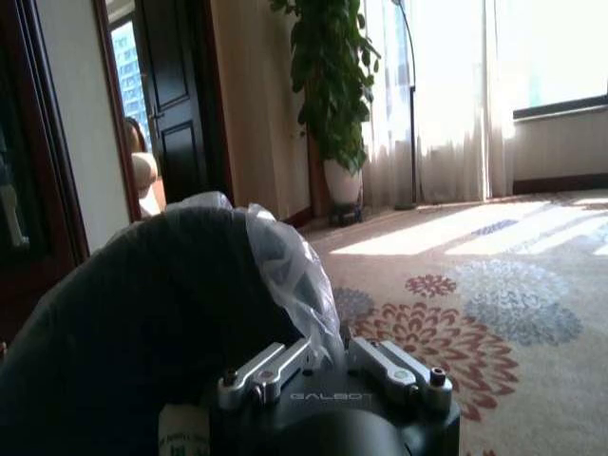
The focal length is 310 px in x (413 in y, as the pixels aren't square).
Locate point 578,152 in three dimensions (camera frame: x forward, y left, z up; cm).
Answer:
(242.1, -214.9, 49.1)

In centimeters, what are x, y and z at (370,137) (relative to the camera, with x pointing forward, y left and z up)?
(305.0, -63.7, 72.4)

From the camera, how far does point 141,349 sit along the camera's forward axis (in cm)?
18.4

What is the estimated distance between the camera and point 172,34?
2552 mm

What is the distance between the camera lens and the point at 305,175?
2991 millimetres

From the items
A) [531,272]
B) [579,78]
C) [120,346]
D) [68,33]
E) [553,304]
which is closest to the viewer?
[120,346]

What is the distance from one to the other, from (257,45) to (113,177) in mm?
1311

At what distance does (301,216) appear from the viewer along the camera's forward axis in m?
2.886

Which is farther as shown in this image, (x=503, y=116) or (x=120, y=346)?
(x=503, y=116)

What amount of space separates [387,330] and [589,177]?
2.406 metres

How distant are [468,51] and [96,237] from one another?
286.2 cm

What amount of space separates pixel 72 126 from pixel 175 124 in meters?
1.308

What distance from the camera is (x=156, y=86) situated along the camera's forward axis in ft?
9.267

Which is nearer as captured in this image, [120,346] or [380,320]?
[120,346]

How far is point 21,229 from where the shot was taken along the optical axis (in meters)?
1.036

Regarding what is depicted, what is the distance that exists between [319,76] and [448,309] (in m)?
1.682

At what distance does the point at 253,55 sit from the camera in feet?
7.943

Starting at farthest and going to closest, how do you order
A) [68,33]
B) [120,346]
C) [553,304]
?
[68,33]
[553,304]
[120,346]

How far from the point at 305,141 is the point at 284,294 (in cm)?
287.5

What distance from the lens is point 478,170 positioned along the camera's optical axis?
2.632 metres

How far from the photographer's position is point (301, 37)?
2413 millimetres

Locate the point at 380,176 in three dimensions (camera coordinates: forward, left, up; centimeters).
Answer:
(308.6, -73.9, 44.1)

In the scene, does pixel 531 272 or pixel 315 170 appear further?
pixel 315 170
